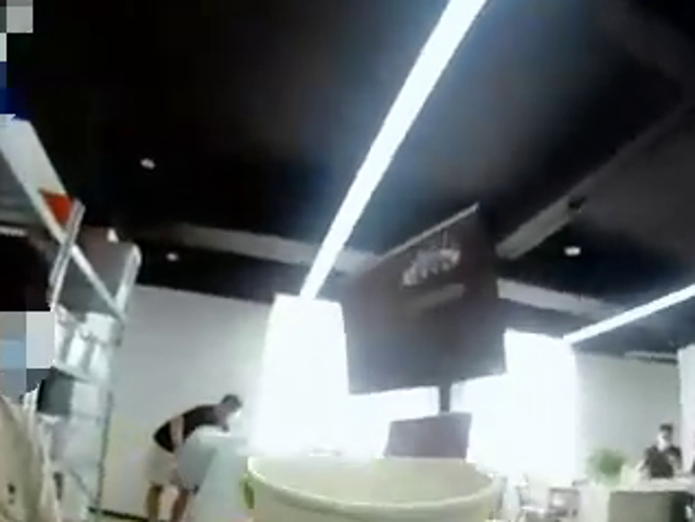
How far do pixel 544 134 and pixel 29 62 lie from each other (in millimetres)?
3549

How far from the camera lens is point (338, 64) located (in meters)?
2.575

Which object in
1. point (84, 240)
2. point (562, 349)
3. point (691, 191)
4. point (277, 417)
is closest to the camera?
point (691, 191)

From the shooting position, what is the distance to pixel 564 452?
5064mm

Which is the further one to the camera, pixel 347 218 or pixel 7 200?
pixel 347 218

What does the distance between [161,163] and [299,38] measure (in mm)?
1719

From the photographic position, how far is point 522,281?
5036 mm

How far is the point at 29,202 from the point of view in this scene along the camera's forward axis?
1.743 m

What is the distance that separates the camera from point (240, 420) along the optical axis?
4773 mm

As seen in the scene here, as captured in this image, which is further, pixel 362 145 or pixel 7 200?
pixel 362 145

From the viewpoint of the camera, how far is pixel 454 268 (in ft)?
3.397

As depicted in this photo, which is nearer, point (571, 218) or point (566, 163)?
point (566, 163)

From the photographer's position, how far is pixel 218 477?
0.703ft

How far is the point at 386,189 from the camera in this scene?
3.837 meters

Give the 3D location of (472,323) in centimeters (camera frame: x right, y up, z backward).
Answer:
(27.0, -13.2, -97.2)

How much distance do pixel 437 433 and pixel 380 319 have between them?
0.352 m

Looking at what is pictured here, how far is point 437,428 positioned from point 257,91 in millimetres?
2429

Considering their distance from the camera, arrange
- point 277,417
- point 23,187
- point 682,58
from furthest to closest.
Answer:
point 277,417, point 682,58, point 23,187

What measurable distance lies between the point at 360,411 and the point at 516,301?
2.394 meters

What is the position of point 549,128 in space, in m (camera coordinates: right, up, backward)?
(1.361, 0.942, -2.884)

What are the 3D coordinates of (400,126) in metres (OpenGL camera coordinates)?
(0.279, 0.736, -2.436)

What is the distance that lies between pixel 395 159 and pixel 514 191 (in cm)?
102.1

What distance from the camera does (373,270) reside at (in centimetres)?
130.9
